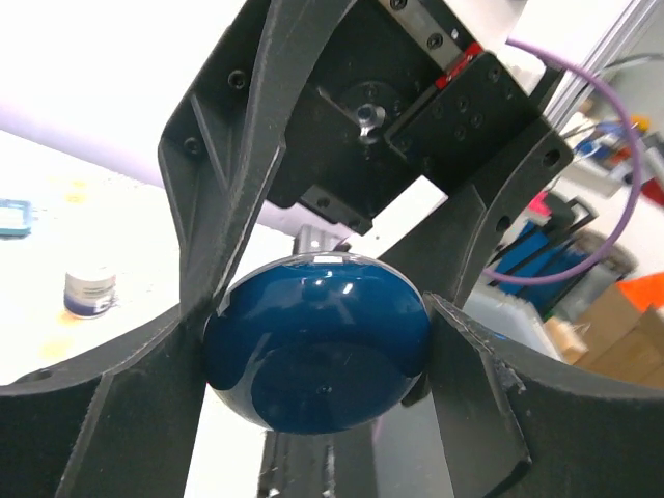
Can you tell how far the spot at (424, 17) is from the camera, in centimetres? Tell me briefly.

The z-distance from the camera to the spot at (424, 17) is 14.1 cm.

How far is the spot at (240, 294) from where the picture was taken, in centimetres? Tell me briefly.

In this image, the depth of the spot at (240, 294) is roughly 11.2 cm.

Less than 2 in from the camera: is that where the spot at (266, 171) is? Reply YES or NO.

NO

